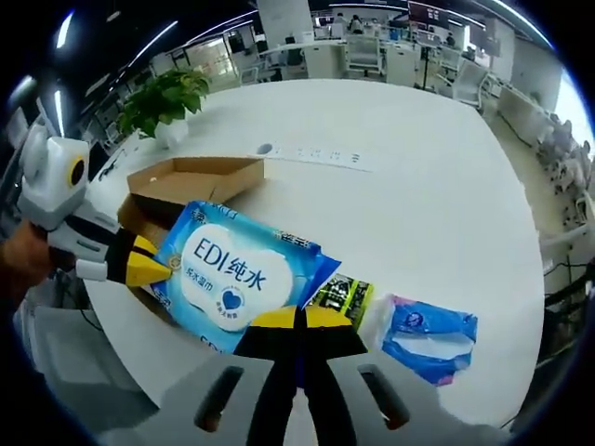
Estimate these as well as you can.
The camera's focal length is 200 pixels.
Prompt: How far back from the lens is the round white table @ x=418, y=203?
Response: 0.290m

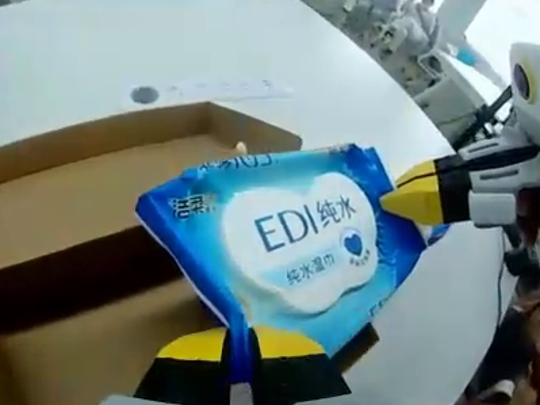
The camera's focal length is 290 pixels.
Prompt: How far back from the lens is pixel x=213, y=340?
Response: 0.093m

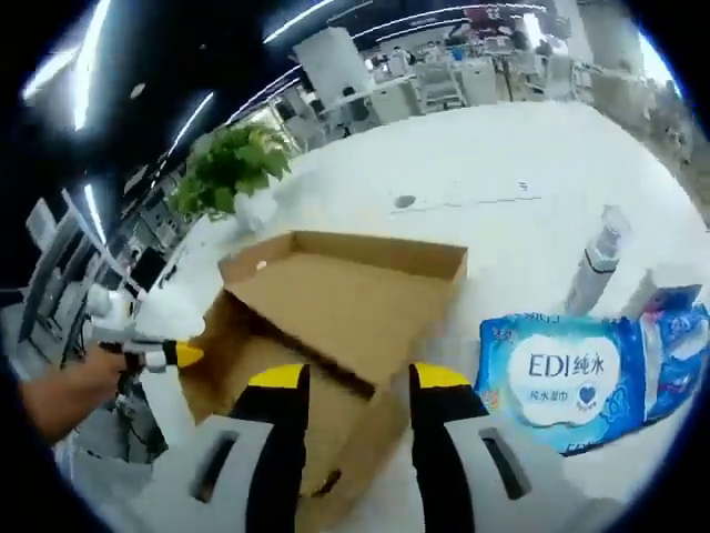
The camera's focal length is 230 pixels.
Prompt: How far back from the lens is pixel x=215, y=93?
Response: 3.588m

